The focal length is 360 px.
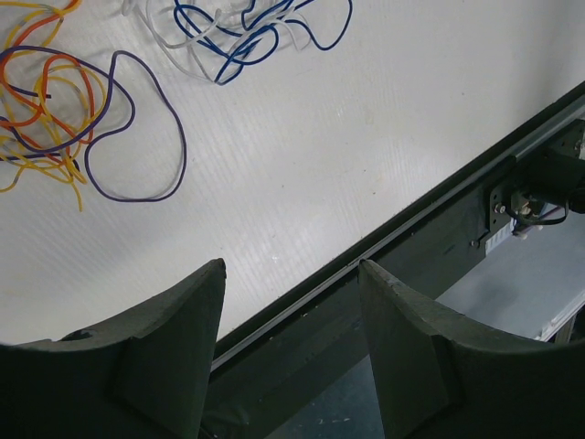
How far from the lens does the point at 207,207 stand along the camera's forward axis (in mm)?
260

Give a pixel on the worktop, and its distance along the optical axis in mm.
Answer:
(366, 165), 323 mm

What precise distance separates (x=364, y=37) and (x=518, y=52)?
211mm

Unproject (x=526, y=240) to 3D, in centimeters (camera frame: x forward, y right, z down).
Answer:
(55.2, 36.1, 2.3)

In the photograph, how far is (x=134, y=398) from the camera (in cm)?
6.6

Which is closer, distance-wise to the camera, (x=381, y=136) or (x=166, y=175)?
(x=166, y=175)

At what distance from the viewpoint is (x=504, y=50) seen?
1.175 feet

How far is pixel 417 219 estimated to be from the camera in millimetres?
398

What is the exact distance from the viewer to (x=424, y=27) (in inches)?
11.64

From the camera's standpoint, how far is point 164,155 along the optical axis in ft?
0.76

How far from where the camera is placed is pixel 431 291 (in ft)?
1.51

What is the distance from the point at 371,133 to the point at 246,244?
145mm

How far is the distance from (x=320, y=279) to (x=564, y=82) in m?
0.39

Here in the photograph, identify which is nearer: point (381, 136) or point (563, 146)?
point (381, 136)

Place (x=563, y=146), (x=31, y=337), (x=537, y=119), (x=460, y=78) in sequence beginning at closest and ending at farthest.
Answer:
(x=31, y=337) < (x=460, y=78) < (x=537, y=119) < (x=563, y=146)

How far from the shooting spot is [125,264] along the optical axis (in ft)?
0.81

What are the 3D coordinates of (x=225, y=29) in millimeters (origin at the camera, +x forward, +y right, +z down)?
(219, -43, -120)

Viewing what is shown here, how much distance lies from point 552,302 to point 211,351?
83.5cm
